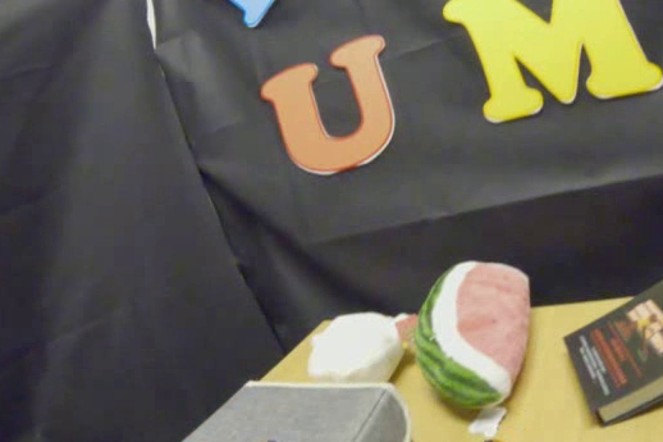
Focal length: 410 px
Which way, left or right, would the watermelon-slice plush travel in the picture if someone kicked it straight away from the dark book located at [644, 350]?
left

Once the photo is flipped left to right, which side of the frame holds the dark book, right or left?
left

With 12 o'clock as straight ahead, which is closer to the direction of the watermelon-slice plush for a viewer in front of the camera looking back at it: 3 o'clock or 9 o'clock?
9 o'clock

